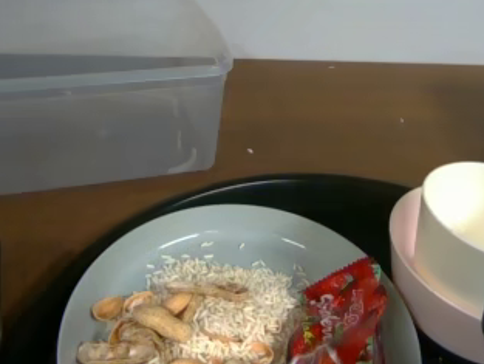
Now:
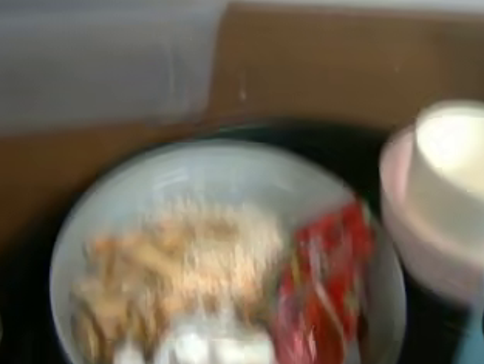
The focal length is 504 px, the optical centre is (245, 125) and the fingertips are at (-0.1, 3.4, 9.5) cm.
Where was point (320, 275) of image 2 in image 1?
[332, 336]
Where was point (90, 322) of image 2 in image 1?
out of view
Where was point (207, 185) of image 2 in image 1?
[216, 243]
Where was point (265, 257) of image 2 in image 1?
[275, 318]
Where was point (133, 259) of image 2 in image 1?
[142, 321]
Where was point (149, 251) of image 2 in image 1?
[157, 313]
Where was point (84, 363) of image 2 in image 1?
out of view
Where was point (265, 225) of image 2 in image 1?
[274, 284]
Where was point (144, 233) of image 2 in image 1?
[152, 293]
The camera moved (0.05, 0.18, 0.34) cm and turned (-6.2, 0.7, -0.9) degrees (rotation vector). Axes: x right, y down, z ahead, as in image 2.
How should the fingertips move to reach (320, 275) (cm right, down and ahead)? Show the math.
Same point in image 1: (332, 336)
Lens distortion: small
Without the rotation = (332, 336) rotated by (6.2, -0.7, 0.9) degrees = (320, 275)
Shift in x = 320 - 320 = 0 px, too small to triangulate
Estimated depth ≈ 24.8 cm
Right of the camera = (x - centre x) × depth / focal length = (320 - 245) × 24.8 / 504 = 3.7 cm
Down from the camera = (y - centre y) × depth / focal length = (275 - 125) × 24.8 / 504 = 7.4 cm
Offset = (right, down, depth) - fingertips = (3.7, 7.4, 24.8) - (-0.1, 3.4, 9.5) = (3.8, 4.0, 15.3) cm
Would closing now pinch that exact spot? no
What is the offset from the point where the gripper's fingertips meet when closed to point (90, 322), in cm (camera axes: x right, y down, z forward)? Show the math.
Same point in image 1: out of view, so can't triangulate
Estimated depth ≈ 24.3 cm
Right of the camera = (x - centre x) × depth / focal length = (90 - 245) × 24.3 / 504 = -7.5 cm
Down from the camera = (y - centre y) × depth / focal length = (322 - 125) × 24.3 / 504 = 9.5 cm
Offset = (right, down, depth) - fingertips = (-7.5, 9.5, 24.3) - (-0.1, 3.4, 9.5) = (-7.4, 6.1, 14.8) cm
Would closing now pinch that exact spot? no
